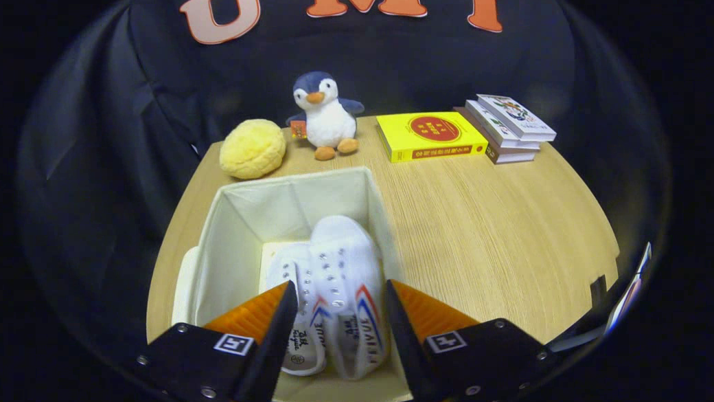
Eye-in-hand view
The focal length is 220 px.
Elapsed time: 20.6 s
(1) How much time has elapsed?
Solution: The elapsed time is 20.6 s.
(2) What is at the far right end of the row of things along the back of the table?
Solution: A stack of books
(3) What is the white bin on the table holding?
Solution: A pair of white shoes
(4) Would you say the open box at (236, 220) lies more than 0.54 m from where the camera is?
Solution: no
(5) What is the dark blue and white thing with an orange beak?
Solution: It is a plush penguin toy.
